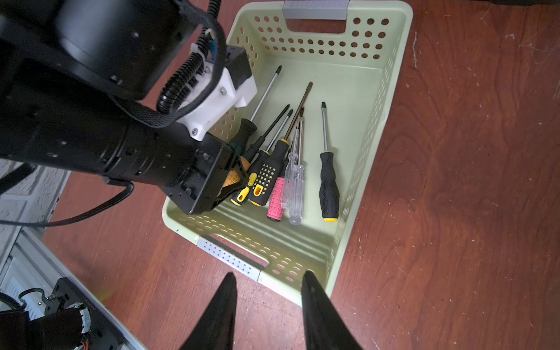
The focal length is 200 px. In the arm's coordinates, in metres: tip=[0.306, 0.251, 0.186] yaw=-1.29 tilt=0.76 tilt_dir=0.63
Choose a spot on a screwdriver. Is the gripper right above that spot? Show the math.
Screwdriver: pixel (238, 198)
Where the gripper would land: (315, 246)
Error right in the picture: about -0.102 m
Error up in the picture: about 0.058 m
Picture right, in the arm's axes = (cos(yaw), sin(yaw)) = (cos(-1.29), sin(-1.29)) = (0.277, -0.961)
Picture up, in the arm's axes = (-sin(yaw), cos(yaw)) = (0.961, 0.277)
Move = error right * picture right + error up * picture up = -0.102 * (0.277, -0.961) + 0.058 * (0.961, 0.277) = (0.027, 0.114) m
New position = tip + move = (0.306, 0.251) + (0.027, 0.114) = (0.333, 0.365) m
Distance to move = sqrt(0.027^2 + 0.114^2) = 0.117 m
Lined up (within 0.02 m)? 0.117 >= 0.02, so no
